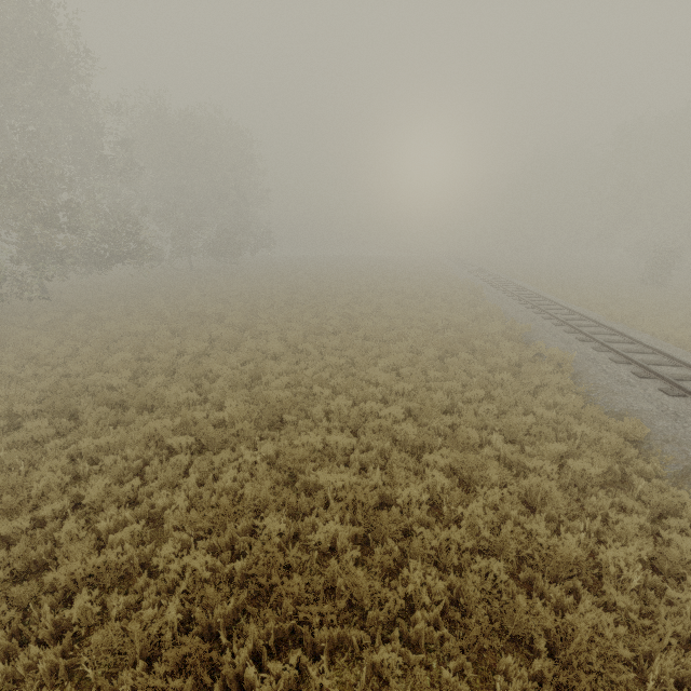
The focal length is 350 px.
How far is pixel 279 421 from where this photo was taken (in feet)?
30.3

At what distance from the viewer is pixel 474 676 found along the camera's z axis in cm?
406

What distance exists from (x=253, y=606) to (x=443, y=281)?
3052cm

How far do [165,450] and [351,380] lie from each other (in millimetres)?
5093

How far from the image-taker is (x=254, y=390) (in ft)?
34.3

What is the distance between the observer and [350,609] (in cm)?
473

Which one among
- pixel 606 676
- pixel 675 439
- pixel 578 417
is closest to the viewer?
pixel 606 676

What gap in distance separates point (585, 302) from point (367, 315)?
1380 centimetres

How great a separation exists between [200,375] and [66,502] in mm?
6177

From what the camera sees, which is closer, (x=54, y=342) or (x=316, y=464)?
(x=316, y=464)

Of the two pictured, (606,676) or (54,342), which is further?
(54,342)

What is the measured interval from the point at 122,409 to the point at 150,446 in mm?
3038

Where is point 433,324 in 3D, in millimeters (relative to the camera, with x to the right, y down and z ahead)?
(4397, -1052, 17266)

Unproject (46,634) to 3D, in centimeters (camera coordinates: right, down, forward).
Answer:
(-363, 351, 420)

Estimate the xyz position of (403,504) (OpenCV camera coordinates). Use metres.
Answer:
(1.08, 2.97, 6.44)

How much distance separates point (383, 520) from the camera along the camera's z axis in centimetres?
563

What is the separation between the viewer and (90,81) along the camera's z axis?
19734 mm

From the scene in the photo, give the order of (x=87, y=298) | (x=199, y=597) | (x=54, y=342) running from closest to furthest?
1. (x=199, y=597)
2. (x=54, y=342)
3. (x=87, y=298)

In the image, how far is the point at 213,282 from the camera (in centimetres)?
2972

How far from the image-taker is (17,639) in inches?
172
